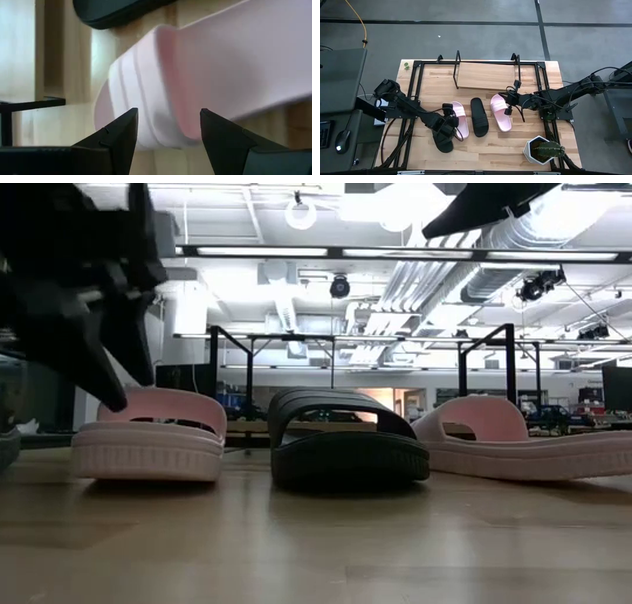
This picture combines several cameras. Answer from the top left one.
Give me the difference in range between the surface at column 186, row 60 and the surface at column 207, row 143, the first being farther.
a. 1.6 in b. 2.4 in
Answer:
b.
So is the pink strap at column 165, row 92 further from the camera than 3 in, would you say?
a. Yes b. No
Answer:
a.
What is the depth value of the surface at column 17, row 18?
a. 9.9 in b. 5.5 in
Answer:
a.
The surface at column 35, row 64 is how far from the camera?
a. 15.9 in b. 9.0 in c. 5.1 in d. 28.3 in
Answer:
b.
